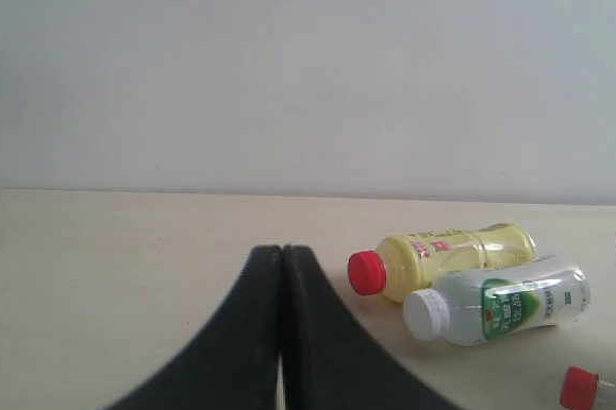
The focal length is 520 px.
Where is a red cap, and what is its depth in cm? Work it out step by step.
Location: (366, 272)
Opposite edges: (367, 251), (367, 294)
Size in pixels = 294 - 251 = 43 px
Actual size ≈ 4.0 cm
Depth = focal length · actual size / size in pixels = 520 · 4.0 / 43 = 48.4 cm
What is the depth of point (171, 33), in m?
0.64
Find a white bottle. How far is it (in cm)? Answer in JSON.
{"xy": [470, 307], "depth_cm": 43.6}
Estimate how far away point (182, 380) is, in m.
0.07
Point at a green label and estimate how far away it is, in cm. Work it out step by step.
Location: (509, 307)
Opposite edges: (509, 282), (512, 331)
Size in pixels = √((512 - 509)² + (331 - 282)²) = 49 px
Actual size ≈ 4.1 cm
Depth = focal length · actual size / size in pixels = 520 · 4.1 / 49 = 43.5 cm
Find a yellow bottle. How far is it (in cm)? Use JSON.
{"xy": [404, 265], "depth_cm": 48.9}
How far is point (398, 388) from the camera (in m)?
0.07
